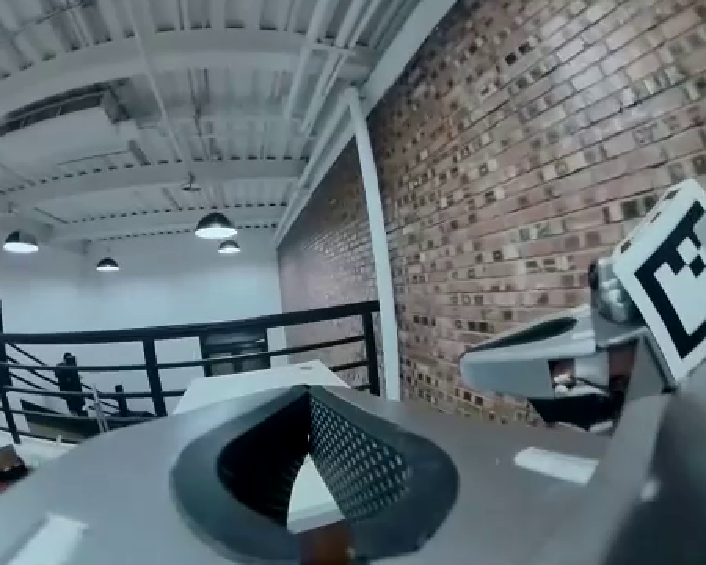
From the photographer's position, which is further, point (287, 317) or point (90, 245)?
point (90, 245)

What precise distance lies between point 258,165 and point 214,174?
2.072 ft

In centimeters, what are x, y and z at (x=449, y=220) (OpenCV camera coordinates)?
(49.4, -30.7, 116.8)

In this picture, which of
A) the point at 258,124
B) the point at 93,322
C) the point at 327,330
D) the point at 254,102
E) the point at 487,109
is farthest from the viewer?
the point at 93,322

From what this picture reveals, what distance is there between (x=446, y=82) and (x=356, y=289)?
1.705 meters

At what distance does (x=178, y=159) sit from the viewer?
2.382 metres

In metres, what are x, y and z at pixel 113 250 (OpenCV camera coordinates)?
(-5.723, -0.740, 3.942)

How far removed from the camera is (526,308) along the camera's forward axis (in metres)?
0.861

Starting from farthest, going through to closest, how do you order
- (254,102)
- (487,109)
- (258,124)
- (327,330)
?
1. (327,330)
2. (258,124)
3. (254,102)
4. (487,109)

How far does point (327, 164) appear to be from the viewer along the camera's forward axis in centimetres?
249.5

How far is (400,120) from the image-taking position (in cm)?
133.7

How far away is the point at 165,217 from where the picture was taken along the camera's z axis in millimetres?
3879

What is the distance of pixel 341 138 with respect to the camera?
2.077 metres

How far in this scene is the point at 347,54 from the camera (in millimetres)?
1169

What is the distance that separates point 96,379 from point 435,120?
7277 millimetres

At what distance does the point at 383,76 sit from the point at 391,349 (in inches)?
73.77

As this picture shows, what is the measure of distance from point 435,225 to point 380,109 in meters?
0.986

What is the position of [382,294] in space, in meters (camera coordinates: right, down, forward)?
(0.182, 0.073, 1.490)

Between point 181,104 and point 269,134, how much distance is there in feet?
3.671

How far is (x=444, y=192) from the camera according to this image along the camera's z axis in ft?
3.806

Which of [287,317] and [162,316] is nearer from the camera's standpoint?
[287,317]

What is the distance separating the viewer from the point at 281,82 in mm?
1699

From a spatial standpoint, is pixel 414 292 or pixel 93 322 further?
pixel 93 322
